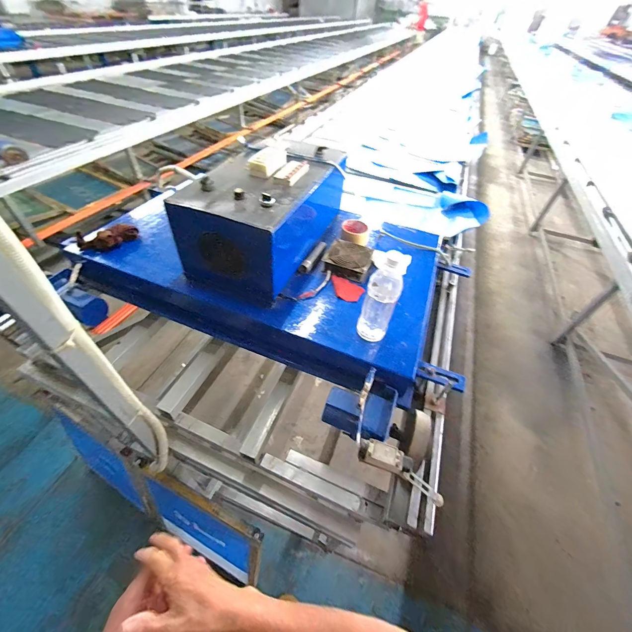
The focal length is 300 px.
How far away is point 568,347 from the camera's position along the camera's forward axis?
1.635m

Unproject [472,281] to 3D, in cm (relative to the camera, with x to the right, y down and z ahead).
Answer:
(109.7, -23.8, 209.3)

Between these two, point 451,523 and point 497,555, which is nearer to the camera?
point 497,555

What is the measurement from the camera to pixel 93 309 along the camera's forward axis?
73.0cm

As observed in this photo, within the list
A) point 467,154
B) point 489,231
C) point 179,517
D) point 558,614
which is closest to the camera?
point 179,517

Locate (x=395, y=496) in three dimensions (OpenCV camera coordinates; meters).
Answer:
(0.154, 0.350, 0.582)

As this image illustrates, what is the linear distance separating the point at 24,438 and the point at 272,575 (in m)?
1.156

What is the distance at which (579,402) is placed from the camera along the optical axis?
1466 millimetres

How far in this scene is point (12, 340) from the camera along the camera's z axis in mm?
768

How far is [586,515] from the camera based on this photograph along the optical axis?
43.54 inches

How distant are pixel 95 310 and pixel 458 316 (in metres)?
1.865

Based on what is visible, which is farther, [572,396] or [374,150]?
[374,150]

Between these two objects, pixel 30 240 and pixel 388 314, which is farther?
pixel 30 240

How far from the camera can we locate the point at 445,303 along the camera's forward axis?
2.960 feet

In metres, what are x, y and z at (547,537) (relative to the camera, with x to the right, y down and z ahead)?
(0.883, 0.845, 1.140)

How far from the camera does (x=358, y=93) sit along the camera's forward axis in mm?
2375

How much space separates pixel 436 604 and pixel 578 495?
67.5 cm

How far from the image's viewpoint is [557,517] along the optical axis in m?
1.153

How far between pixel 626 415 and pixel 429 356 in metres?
1.441

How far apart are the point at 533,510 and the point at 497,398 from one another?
46.1cm

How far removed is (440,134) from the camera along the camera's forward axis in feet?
6.389

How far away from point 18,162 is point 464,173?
2.003 meters

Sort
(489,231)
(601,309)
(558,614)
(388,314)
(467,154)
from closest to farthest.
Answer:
(388,314) < (558,614) < (467,154) < (601,309) < (489,231)
